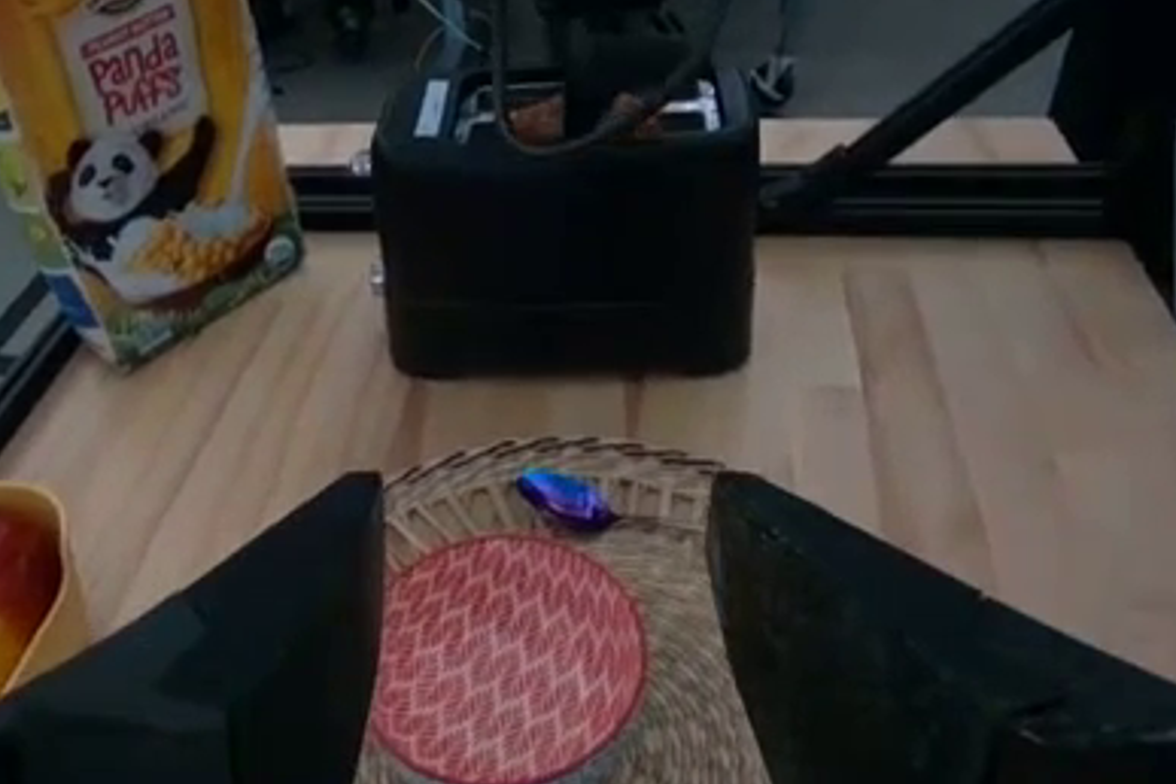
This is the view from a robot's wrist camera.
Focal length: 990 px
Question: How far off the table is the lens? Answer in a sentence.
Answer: The camera is 40.8 cm above the table.

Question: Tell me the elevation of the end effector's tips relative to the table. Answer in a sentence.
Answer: To bring its tips level with the table, the hand must descend 32.4 cm.

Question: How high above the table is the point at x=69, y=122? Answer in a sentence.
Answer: Relative to the table, the height of the point at x=69, y=122 is 17.5 cm.

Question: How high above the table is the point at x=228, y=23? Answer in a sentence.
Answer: Relative to the table, the height of the point at x=228, y=23 is 18.9 cm.

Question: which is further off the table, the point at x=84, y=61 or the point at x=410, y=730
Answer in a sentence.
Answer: Of the point at x=84, y=61 and the point at x=410, y=730, the point at x=84, y=61 is higher.

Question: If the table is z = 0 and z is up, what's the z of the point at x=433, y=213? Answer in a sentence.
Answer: Measured up from the table, the point at x=433, y=213 is at 11.9 cm.

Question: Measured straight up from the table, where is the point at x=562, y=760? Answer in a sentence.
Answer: Relative to the table, the height of the point at x=562, y=760 is 6.4 cm.

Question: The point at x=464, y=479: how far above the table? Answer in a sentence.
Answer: Measured up from the table, the point at x=464, y=479 is at 0.0 cm.

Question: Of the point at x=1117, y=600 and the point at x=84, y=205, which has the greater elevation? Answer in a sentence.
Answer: The one that's higher is the point at x=84, y=205.

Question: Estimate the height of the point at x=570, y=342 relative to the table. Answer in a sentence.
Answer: Relative to the table, the height of the point at x=570, y=342 is 2.4 cm.

